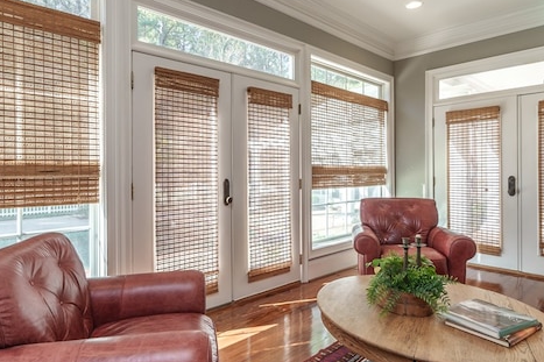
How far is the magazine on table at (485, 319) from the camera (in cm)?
152.1
